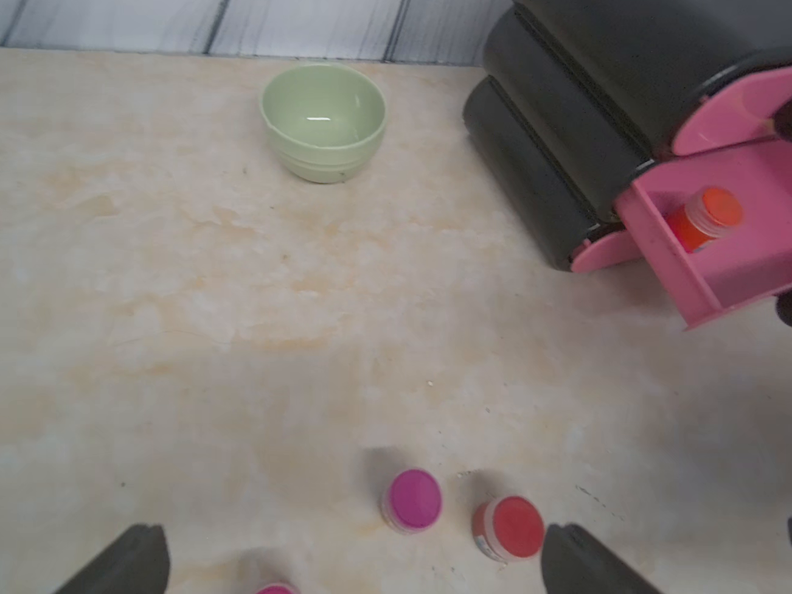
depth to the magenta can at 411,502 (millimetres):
236
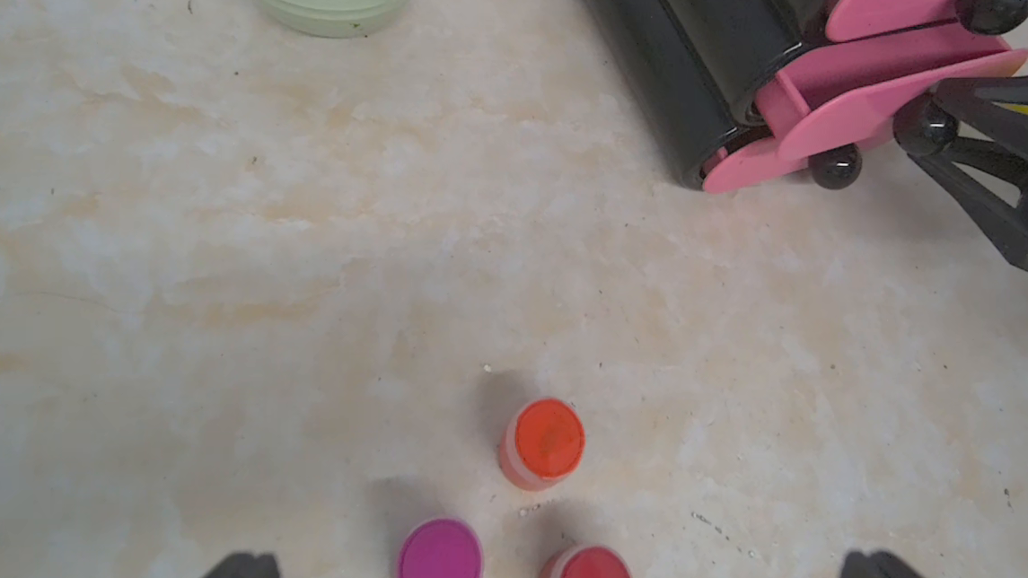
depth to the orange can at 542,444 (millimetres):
250
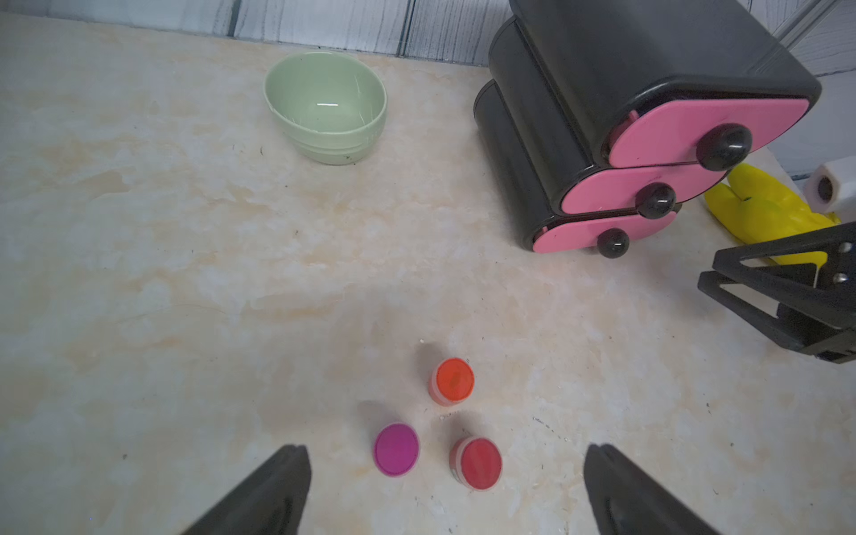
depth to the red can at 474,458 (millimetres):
210
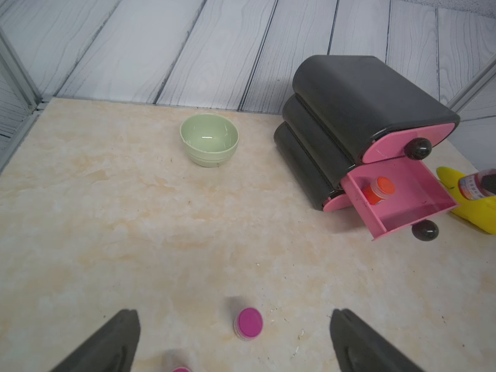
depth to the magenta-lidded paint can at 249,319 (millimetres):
251
